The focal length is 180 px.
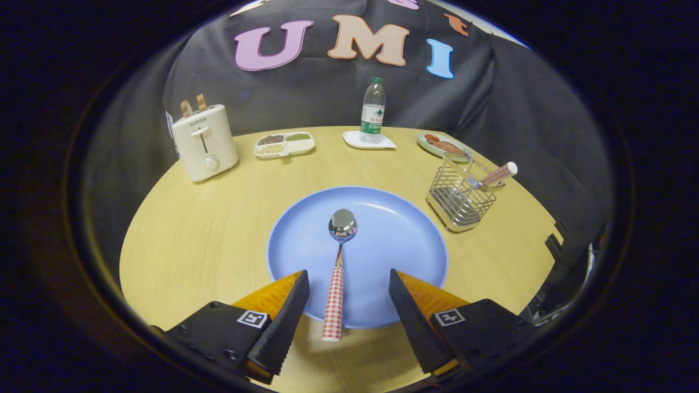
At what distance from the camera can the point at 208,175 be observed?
0.954 ft

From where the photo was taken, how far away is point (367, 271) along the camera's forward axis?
18.4 centimetres

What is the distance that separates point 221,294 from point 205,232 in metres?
0.119

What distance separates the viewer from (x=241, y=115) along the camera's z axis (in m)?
0.514

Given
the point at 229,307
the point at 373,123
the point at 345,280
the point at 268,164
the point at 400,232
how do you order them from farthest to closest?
the point at 373,123
the point at 268,164
the point at 400,232
the point at 345,280
the point at 229,307

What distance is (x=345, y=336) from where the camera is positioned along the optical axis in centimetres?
12.5

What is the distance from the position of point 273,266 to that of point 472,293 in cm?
23.8

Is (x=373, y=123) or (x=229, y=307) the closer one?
(x=229, y=307)

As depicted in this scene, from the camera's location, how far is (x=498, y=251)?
211 mm

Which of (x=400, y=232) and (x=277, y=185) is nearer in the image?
(x=400, y=232)

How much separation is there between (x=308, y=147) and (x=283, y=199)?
20.0cm

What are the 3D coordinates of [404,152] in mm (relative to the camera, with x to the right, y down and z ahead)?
(147, -169, 478)

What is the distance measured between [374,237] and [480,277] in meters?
0.167

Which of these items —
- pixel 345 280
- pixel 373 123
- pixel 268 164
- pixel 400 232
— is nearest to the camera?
pixel 345 280

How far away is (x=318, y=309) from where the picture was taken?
139 mm

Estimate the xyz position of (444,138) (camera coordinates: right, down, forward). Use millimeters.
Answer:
(355, -291, 589)

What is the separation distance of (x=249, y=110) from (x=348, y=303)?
2.459 feet

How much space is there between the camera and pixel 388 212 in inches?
9.84

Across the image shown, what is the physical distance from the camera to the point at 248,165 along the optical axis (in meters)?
0.354

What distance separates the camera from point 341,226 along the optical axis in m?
0.222

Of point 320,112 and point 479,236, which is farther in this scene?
point 320,112

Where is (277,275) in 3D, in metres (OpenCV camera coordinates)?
(-0.075, 0.081, 0.153)
